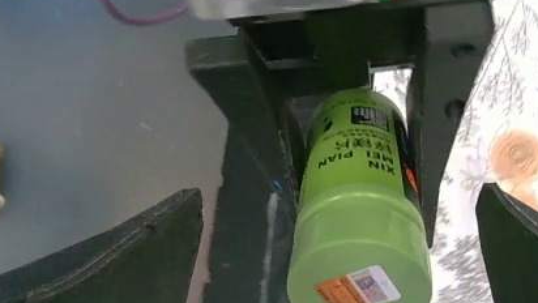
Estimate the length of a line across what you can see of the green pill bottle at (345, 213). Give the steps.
Actual size ≈ 4.4 cm
Edges: (299, 213), (421, 213)
Apparent size = 421 - 299 = 122 px
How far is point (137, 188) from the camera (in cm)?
46.9
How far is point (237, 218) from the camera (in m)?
0.428
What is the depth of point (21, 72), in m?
0.569
